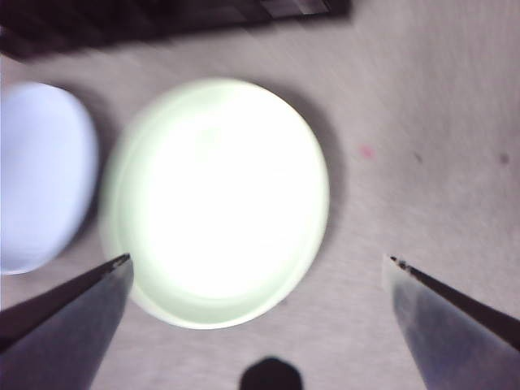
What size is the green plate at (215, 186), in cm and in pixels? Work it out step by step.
Actual span: about 21.2 cm
Opposite edges: (215, 79), (215, 327)
Span in the image = 327 - 79 = 248 px
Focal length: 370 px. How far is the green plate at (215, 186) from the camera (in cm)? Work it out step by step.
Distance from the camera = focal length * actual span / span in the image = 370 * 21.2 / 248 = 31.6 cm
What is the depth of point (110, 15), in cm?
35.2
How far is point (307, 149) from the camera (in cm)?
28.5
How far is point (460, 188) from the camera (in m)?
0.256
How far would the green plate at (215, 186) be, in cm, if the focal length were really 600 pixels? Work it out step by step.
Distance from the camera = focal length * actual span / span in the image = 600 * 21.2 / 248 = 51.3 cm
